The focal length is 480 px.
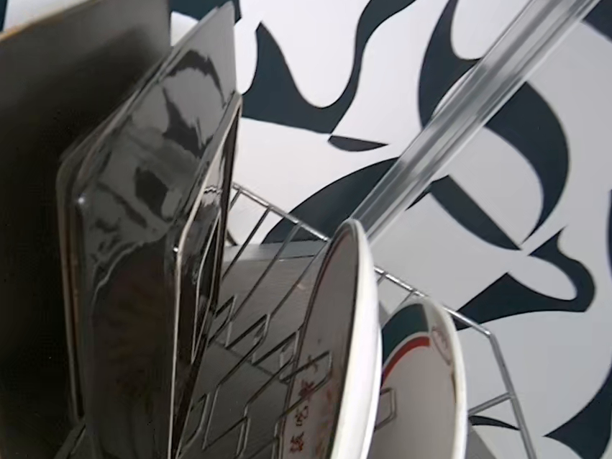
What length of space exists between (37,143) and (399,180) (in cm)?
53.6

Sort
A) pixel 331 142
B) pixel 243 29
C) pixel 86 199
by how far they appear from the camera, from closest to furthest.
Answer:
pixel 86 199
pixel 243 29
pixel 331 142

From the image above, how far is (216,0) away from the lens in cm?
33.1

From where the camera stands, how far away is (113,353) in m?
0.13

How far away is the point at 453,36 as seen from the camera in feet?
1.73

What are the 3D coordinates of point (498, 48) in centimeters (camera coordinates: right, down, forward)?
(18.0, -16.6, 57.5)

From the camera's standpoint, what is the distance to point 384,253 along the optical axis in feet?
2.25

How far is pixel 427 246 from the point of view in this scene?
0.65 metres

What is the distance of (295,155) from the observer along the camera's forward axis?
0.51 m

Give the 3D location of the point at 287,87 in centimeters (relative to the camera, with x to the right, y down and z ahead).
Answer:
(-2.1, -11.1, 43.3)

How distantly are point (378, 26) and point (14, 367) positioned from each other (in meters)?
0.39

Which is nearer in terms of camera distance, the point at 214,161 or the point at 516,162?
the point at 214,161

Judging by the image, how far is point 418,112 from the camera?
59.3 centimetres

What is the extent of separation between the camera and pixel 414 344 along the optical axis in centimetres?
31.9

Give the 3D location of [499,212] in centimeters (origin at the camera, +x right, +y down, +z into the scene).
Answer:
(19.6, -1.3, 60.2)

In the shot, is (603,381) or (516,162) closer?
(603,381)

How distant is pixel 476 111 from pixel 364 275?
1.370 feet

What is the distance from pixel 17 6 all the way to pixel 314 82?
0.26 m

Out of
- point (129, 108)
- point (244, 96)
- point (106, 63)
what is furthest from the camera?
point (244, 96)

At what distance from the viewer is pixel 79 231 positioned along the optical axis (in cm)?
10.5

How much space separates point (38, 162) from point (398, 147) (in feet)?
1.70

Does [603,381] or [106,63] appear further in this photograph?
[603,381]

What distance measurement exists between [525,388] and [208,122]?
0.51m
